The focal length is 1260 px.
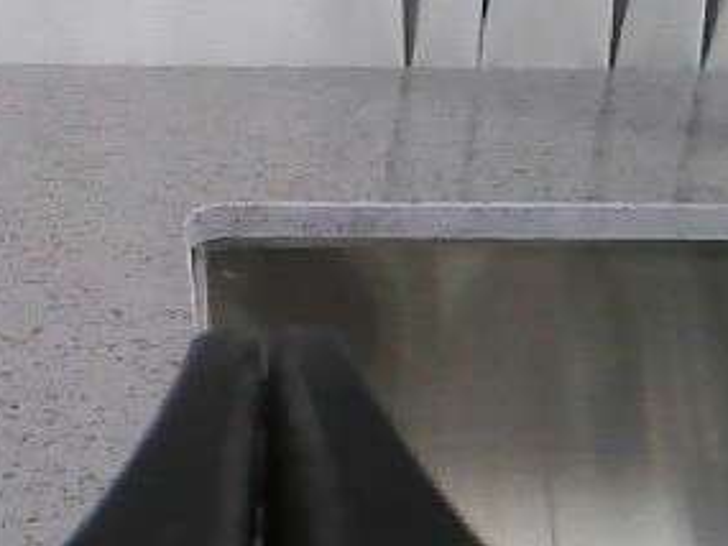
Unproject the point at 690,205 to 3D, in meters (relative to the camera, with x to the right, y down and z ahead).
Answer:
(0.126, -0.028, 0.517)

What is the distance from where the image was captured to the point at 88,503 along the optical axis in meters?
0.31

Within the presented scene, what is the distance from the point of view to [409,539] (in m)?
0.09

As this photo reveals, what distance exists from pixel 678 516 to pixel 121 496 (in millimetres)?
507

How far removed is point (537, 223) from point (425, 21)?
0.566 ft

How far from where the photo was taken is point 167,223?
1.504 ft

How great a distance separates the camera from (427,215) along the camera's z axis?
0.50 m

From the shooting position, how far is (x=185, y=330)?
391 mm

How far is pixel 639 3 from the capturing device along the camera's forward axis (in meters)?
0.65

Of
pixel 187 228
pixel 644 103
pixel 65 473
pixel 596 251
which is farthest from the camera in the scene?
pixel 644 103

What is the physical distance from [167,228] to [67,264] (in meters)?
0.04

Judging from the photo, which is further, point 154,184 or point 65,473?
point 154,184

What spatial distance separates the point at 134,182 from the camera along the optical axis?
491 millimetres

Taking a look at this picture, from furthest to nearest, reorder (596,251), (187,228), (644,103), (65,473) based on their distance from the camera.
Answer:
1. (644,103)
2. (596,251)
3. (187,228)
4. (65,473)

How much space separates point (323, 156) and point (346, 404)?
1.412 ft

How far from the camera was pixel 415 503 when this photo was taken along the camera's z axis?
91 mm

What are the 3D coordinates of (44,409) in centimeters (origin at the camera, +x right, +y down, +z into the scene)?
(-8.7, 3.8, 34.6)

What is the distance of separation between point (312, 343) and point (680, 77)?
22.54 inches

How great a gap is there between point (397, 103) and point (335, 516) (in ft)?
1.69

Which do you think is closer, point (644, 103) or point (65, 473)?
point (65, 473)

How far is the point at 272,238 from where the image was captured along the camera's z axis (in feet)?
1.58

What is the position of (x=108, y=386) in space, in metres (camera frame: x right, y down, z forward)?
(-0.072, 0.032, 0.358)
